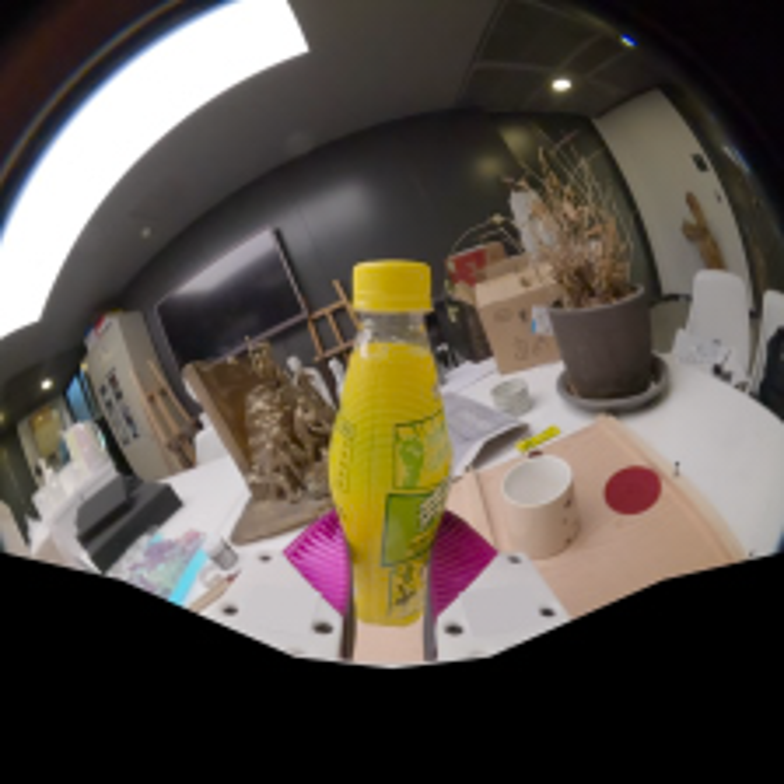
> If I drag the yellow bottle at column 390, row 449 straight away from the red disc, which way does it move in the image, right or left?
left
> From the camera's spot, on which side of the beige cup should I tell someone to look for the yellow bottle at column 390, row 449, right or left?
left
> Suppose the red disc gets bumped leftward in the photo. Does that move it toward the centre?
yes
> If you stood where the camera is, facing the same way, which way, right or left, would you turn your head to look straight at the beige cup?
right
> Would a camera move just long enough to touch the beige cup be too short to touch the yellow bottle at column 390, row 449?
no
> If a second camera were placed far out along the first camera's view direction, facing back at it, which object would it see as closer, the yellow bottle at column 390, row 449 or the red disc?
the red disc
